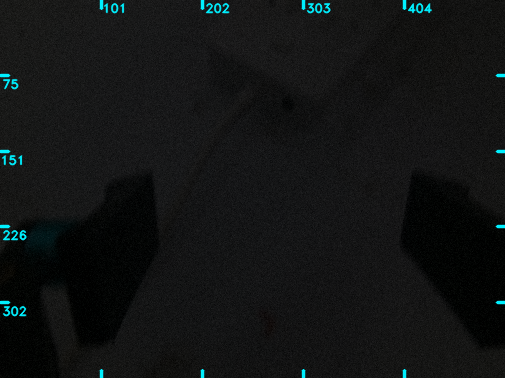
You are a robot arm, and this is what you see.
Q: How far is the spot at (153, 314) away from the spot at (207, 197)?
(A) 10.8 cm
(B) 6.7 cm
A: B
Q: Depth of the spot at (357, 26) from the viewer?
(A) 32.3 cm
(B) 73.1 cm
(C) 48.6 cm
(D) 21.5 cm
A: D
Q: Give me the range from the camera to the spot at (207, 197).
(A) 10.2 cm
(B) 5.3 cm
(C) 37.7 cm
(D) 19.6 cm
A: D
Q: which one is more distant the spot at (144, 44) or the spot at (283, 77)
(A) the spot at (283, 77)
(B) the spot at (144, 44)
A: B
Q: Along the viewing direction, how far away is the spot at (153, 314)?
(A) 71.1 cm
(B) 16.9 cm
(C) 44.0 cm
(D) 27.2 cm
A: B
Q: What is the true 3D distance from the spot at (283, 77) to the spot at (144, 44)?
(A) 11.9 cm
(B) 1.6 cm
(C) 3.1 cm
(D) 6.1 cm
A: A
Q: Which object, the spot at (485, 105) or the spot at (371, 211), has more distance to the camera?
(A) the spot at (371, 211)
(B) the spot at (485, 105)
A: B
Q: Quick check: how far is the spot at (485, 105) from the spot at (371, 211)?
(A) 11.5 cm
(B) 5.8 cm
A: A
